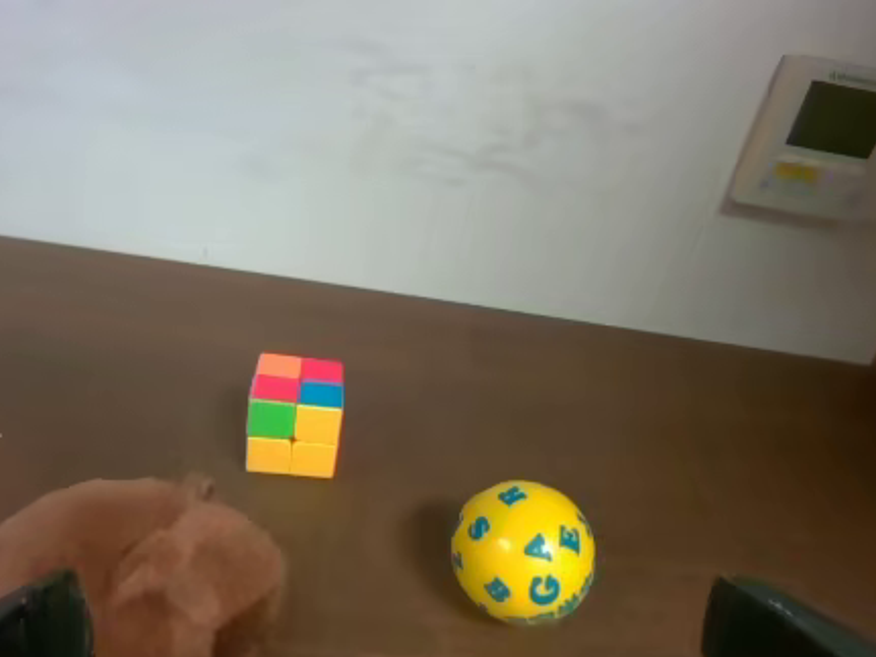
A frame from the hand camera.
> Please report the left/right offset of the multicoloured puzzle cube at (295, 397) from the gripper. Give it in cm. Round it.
The horizontal offset in the image from the tool tip to the multicoloured puzzle cube at (295, 397) is 6 cm left.
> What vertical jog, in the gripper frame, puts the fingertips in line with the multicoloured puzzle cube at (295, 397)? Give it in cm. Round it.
For the arm to point straight at the multicoloured puzzle cube at (295, 397), its up/down shift in the gripper's own frame is 9 cm down.
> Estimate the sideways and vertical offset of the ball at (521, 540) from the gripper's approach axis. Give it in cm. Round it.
The sideways and vertical offset from the gripper's axis to the ball at (521, 540) is 5 cm right and 11 cm down.
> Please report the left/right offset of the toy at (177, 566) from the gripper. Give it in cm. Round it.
The horizontal offset in the image from the tool tip to the toy at (177, 566) is 8 cm left.
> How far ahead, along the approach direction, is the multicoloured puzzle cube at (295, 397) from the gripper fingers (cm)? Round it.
The forward distance from the fingertips along the gripper's pointing direction to the multicoloured puzzle cube at (295, 397) is 24 cm.
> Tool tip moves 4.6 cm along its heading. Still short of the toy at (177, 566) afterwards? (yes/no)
yes
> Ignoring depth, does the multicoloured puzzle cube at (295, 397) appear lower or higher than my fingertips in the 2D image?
The multicoloured puzzle cube at (295, 397) is higher in the 2D image.
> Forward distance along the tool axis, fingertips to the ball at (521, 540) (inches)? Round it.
Only counting the approach direction, the ball at (521, 540) is forward of the fingertip plane by 6 in.
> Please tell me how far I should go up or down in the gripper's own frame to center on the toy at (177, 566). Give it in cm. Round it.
In gripper coordinates, the vertical correction needed to align with the toy at (177, 566) is 9 cm down.
